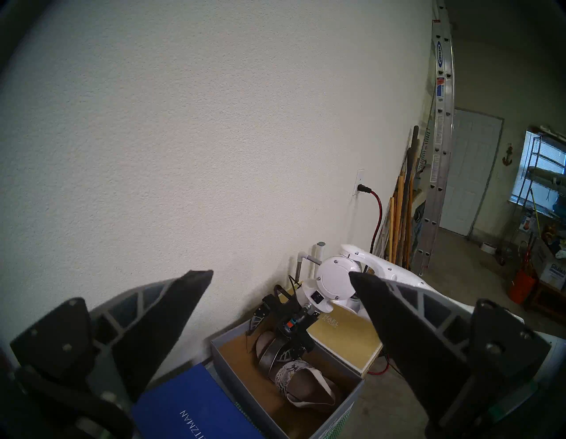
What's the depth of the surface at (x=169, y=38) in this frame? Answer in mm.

I'd say 242 millimeters.

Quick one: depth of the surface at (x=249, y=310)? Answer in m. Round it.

Looks like 0.60 meters.

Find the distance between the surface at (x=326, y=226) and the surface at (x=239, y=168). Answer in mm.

About 486 millimeters, straight-line.

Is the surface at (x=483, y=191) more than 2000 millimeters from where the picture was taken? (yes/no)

yes

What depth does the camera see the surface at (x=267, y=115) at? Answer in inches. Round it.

Approximately 17 inches.

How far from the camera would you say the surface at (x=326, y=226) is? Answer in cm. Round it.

The surface at (x=326, y=226) sits about 81 centimeters away.

